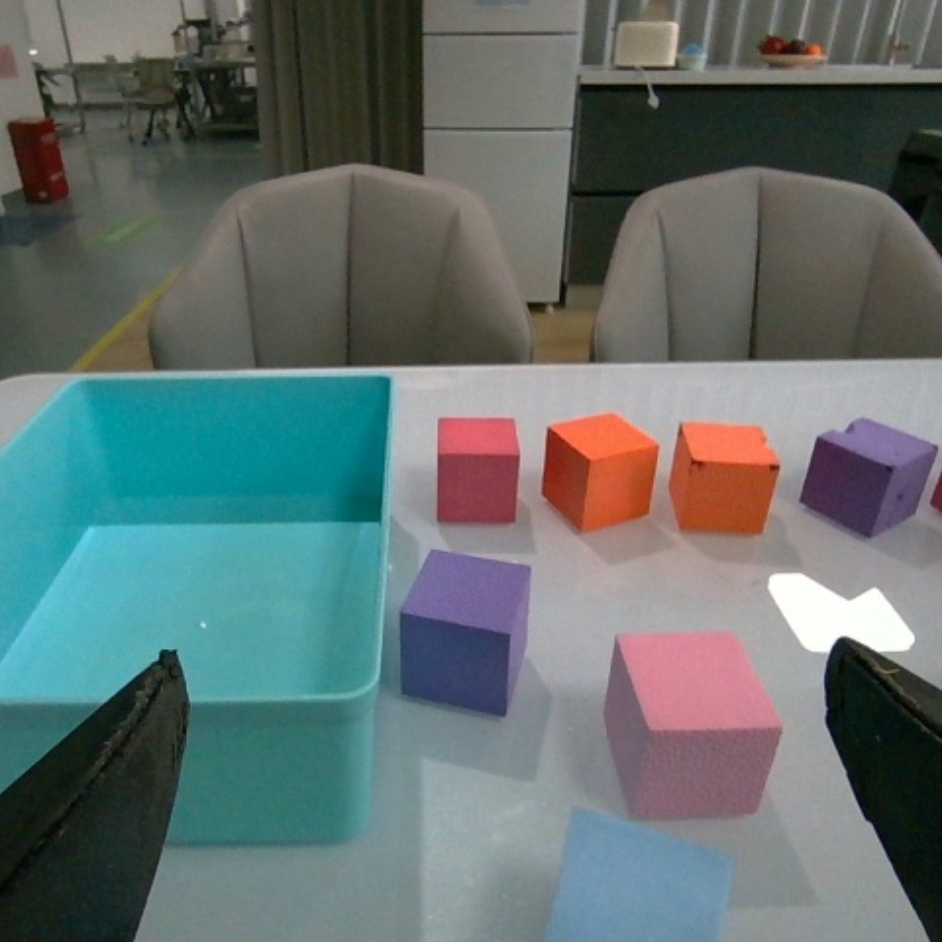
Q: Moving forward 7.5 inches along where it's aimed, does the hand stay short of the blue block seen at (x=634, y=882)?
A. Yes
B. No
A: B. No
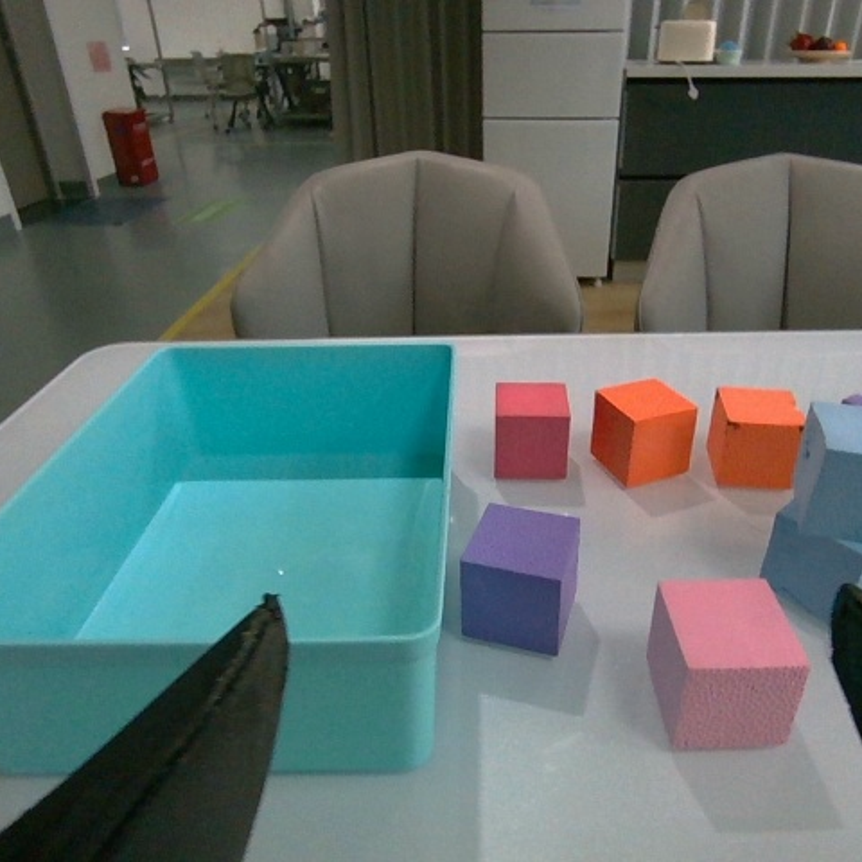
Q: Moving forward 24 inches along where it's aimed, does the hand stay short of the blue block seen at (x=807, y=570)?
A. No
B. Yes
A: A. No
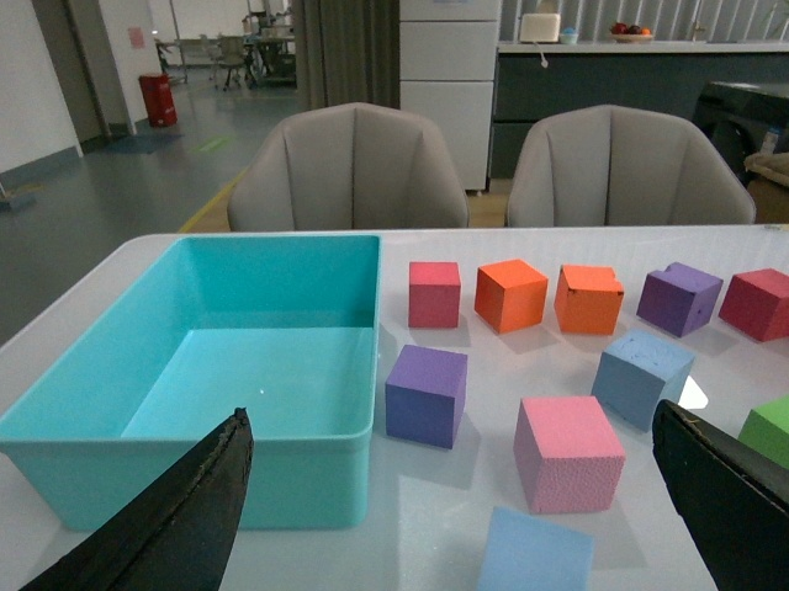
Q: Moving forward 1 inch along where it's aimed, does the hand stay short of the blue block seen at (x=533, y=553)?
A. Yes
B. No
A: A. Yes
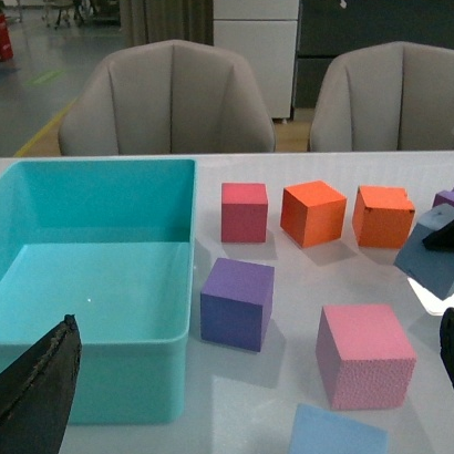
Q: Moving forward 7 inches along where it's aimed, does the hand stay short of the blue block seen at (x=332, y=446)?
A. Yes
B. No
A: B. No
